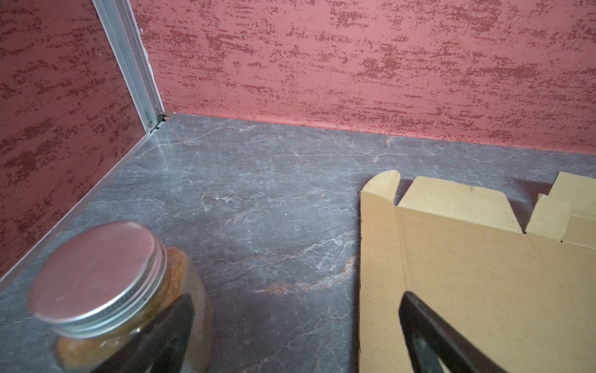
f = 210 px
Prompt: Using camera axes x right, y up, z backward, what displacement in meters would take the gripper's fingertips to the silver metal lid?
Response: (-0.083, 0.014, 0.005)

